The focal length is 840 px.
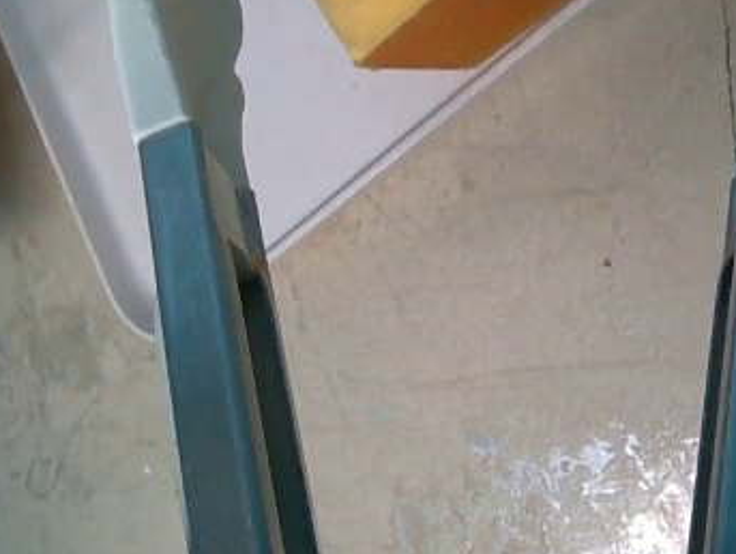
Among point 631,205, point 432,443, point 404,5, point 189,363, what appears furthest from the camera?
point 432,443

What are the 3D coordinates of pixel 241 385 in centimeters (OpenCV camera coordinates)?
(-1.2, 1.0, 8.2)

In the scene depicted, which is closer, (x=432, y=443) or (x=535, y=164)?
(x=535, y=164)

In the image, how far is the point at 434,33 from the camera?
0.630ft

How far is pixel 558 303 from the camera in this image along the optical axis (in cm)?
22.3

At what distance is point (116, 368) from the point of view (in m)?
0.393

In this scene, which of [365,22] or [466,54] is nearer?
[365,22]

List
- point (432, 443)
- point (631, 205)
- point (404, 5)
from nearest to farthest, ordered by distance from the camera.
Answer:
1. point (404, 5)
2. point (631, 205)
3. point (432, 443)

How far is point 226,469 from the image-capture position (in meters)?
0.080

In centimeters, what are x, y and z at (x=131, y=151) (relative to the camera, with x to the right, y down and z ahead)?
(-9.1, -4.9, 34.8)

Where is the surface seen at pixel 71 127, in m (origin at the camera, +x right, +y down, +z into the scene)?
(-0.122, -0.062, 0.374)

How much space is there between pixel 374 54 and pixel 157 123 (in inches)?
4.29

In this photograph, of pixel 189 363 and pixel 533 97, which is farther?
pixel 533 97

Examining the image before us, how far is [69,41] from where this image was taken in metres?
0.365

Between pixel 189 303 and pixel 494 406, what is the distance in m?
0.173

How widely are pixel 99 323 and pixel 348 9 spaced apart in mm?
250

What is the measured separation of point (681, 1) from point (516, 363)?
0.349 feet

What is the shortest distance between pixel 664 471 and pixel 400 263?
0.100m

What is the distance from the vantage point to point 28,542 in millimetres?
497

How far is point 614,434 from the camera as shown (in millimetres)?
218

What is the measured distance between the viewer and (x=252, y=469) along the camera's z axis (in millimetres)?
80

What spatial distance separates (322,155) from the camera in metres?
0.273

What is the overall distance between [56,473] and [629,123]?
365 millimetres
